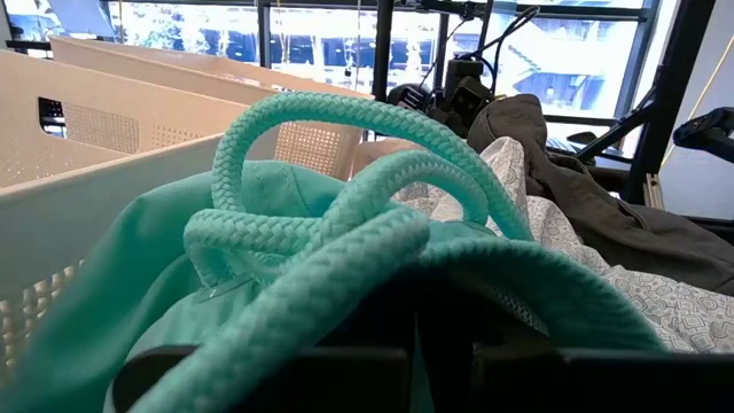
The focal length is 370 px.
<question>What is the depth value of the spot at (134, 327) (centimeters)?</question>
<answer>approx. 11.3 centimeters</answer>
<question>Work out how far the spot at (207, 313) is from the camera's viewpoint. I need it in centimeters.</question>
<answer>approx. 9.1 centimeters</answer>
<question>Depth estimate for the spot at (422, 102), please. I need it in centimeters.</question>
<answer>approx. 59.5 centimeters</answer>
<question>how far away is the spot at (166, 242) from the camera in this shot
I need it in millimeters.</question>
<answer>approx. 118 millimeters</answer>
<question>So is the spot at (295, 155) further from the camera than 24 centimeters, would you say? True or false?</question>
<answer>true</answer>
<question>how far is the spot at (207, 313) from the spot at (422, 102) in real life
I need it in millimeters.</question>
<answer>approx. 555 millimeters</answer>
